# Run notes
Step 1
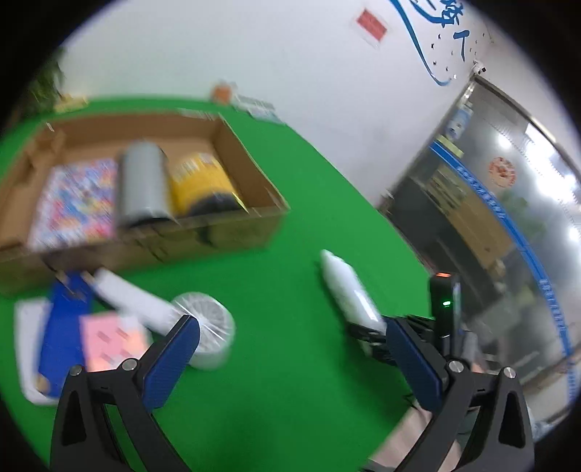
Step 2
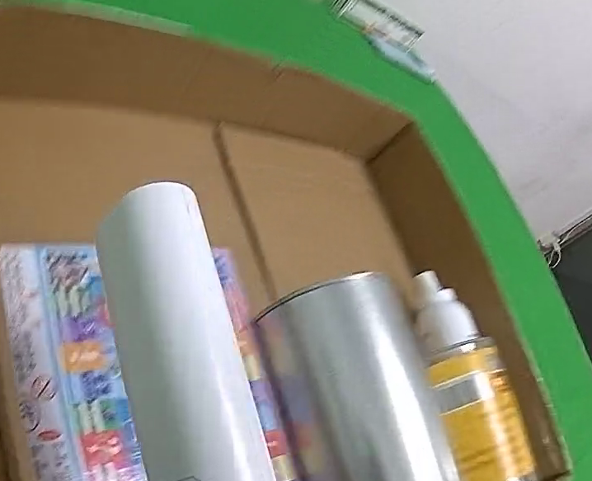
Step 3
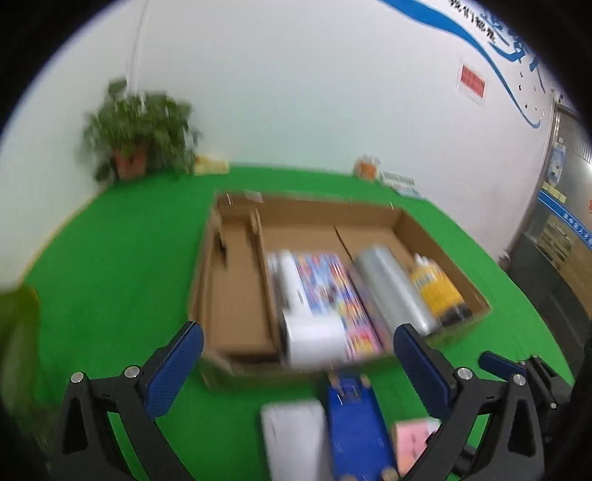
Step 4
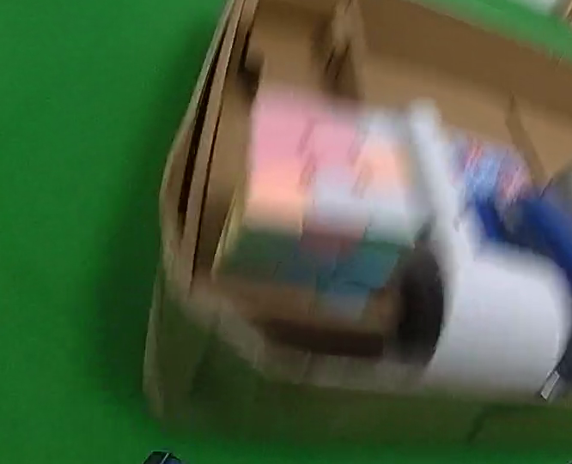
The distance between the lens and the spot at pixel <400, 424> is 19.9 cm.
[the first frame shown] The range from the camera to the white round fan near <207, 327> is 16.8 cm.
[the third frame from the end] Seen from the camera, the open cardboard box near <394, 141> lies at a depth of 48.3 cm.
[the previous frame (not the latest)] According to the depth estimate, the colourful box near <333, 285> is 32.3 cm from the camera.
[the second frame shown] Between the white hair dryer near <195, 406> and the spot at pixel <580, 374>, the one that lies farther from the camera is the spot at pixel <580, 374>.
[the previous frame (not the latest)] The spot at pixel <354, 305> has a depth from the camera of 29.6 cm.
